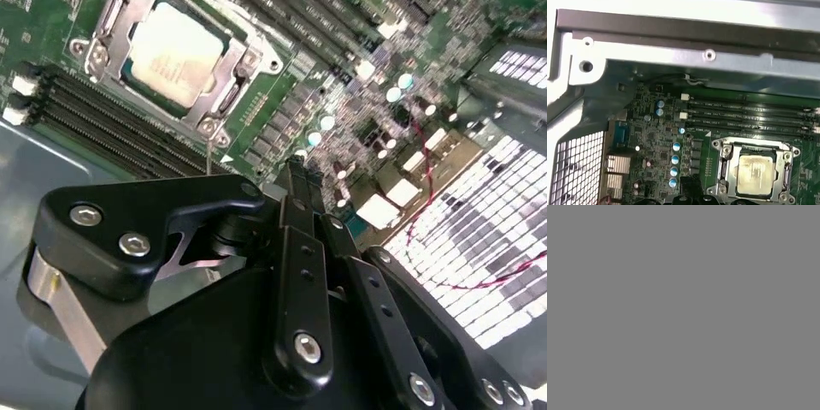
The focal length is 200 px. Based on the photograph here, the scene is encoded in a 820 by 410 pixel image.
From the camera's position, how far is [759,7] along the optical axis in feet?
0.254

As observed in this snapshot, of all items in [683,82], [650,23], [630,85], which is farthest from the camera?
[683,82]

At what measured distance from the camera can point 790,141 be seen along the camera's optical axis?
0.745 ft

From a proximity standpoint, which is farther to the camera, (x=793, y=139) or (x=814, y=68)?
(x=793, y=139)

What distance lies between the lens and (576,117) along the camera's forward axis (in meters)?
0.093

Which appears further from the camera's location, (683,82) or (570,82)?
(683,82)

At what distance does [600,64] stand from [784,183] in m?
0.230

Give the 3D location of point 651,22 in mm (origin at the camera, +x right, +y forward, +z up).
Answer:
(-13, 78, 32)

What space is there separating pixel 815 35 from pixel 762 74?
25mm

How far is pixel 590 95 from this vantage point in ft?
0.329

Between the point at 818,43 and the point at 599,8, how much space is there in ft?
0.289

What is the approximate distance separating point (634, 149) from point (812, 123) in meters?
0.201

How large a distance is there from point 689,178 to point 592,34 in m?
0.118

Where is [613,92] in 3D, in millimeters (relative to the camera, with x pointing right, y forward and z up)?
(-48, 132, 7)

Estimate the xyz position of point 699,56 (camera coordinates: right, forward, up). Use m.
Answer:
(0.006, 0.079, 0.018)

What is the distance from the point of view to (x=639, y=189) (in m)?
0.217

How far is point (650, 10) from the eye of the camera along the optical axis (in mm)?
77

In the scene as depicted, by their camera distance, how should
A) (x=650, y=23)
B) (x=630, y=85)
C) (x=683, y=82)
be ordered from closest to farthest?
(x=650, y=23), (x=630, y=85), (x=683, y=82)

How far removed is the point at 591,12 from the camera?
78 millimetres

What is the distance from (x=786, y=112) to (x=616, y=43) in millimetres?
209

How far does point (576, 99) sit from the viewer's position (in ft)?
0.305

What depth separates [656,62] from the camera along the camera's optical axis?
7.9 cm

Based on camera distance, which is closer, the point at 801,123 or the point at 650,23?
the point at 650,23
